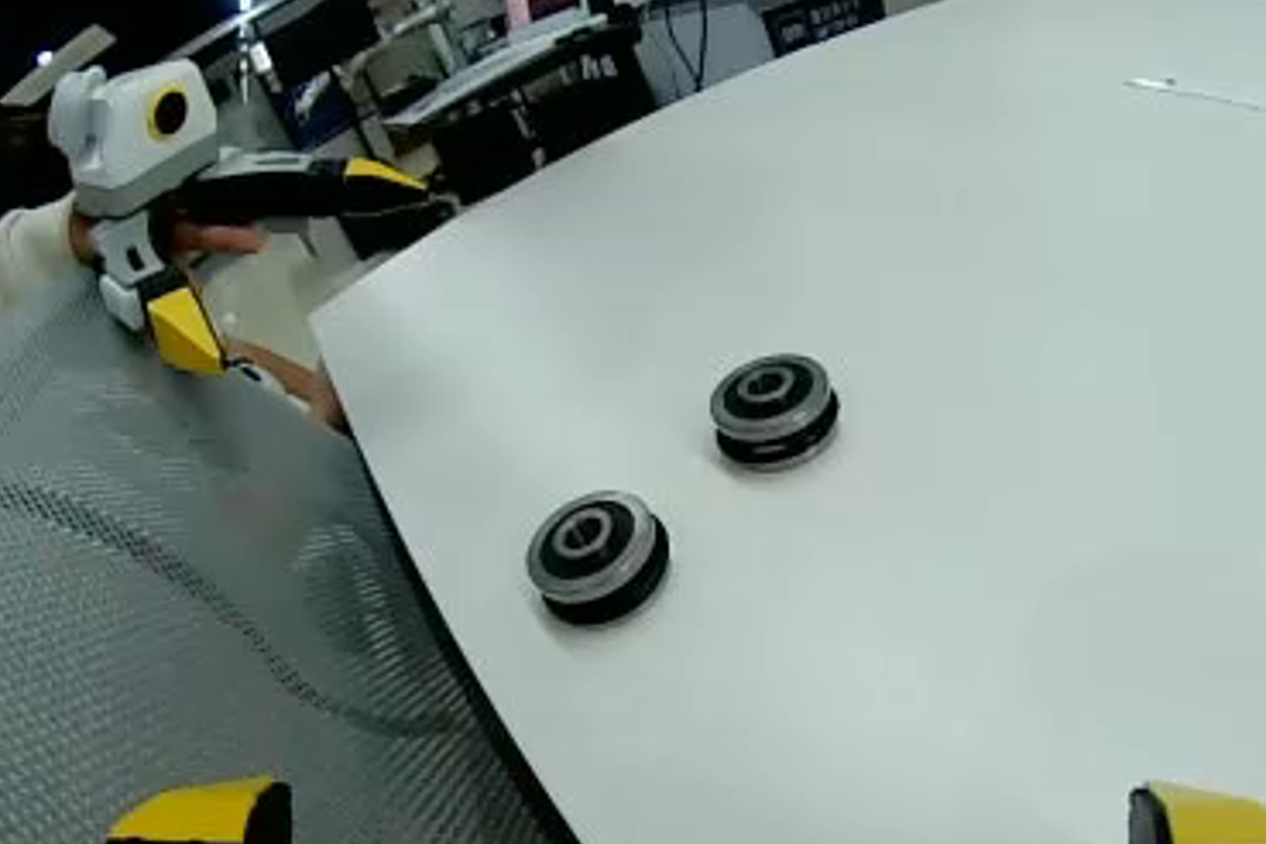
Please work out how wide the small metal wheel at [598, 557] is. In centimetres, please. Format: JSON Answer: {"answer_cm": 5.0}
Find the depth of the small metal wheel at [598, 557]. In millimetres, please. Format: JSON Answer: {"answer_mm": 263}
